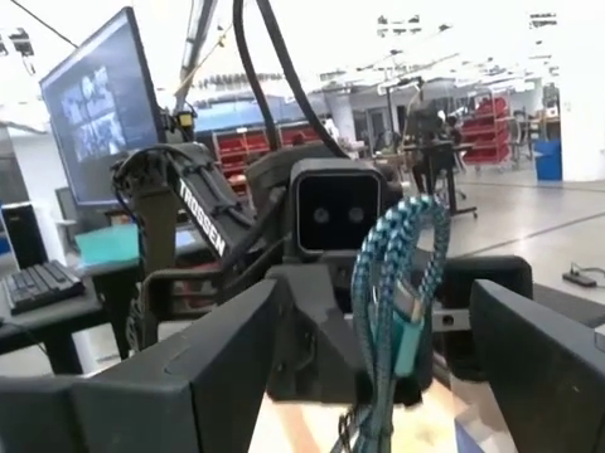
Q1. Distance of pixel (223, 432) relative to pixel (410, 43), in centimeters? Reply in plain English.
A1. Pixel (410, 43) and pixel (223, 432) sit about 580.5 centimeters from each other.

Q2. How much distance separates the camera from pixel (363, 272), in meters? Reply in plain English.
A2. Pixel (363, 272) lies at roughly 0.108 meters from the camera.

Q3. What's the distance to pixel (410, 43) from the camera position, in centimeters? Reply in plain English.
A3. The range from the camera to pixel (410, 43) is 516.2 centimeters.

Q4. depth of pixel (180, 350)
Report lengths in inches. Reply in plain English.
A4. Pixel (180, 350) is at a depth of 2.7 inches.

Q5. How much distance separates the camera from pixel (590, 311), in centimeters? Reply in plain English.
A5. Relative to the camera, pixel (590, 311) sits at a depth of 232.3 centimeters.

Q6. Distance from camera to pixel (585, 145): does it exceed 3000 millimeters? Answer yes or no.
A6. Yes

